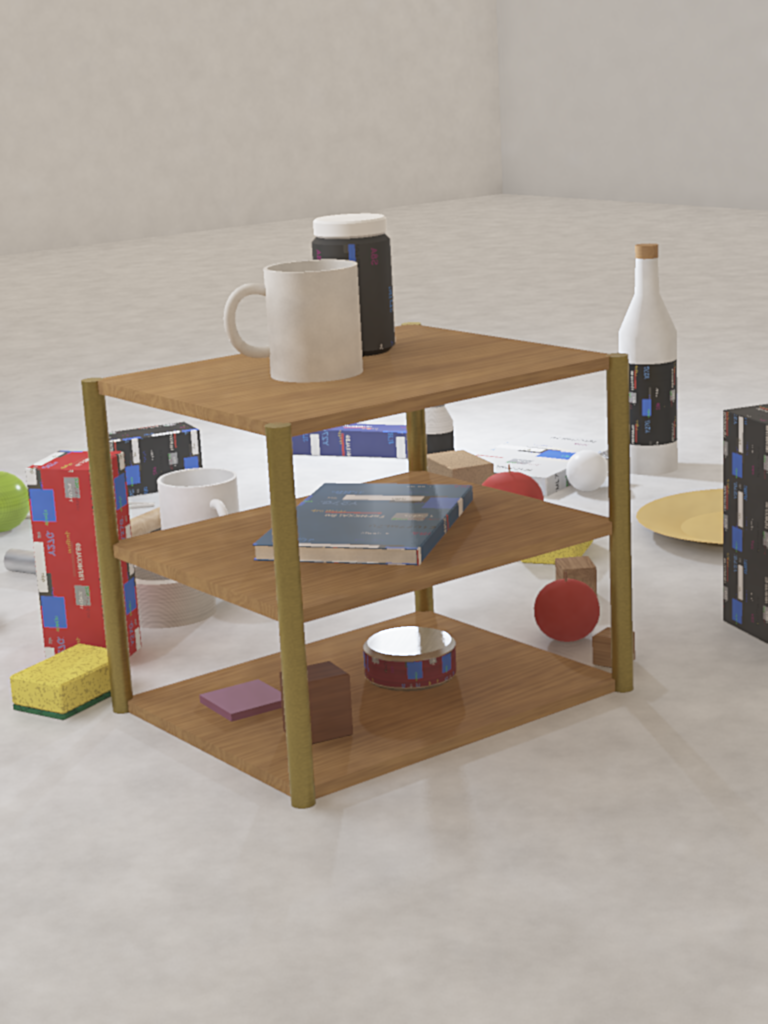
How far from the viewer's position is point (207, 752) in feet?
5.035

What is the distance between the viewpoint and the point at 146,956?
47.27 inches

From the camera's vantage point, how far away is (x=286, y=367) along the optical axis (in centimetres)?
150.7

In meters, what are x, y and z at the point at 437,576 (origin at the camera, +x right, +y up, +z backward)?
(0.044, -0.053, -1.471)

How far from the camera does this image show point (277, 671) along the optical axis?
1.691 m

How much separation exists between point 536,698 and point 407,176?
473.0cm

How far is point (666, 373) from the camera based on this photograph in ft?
7.725

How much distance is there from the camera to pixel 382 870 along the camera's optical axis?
1306 mm

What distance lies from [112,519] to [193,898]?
0.426 meters

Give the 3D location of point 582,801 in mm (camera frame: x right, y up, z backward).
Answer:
(155, -226, -1403)

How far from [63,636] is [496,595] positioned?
0.466 metres

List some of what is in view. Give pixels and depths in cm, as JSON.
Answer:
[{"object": "mug", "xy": [306, 320], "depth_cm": 148.9}, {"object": "can", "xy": [410, 659], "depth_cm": 161.1}]

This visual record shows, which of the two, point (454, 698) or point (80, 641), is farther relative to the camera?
point (80, 641)

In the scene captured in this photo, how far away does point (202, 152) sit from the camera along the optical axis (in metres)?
5.640

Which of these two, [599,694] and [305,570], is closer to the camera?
[305,570]

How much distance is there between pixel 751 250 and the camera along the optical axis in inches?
179.21

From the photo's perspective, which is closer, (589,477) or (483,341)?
(483,341)

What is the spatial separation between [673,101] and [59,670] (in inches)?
173.93
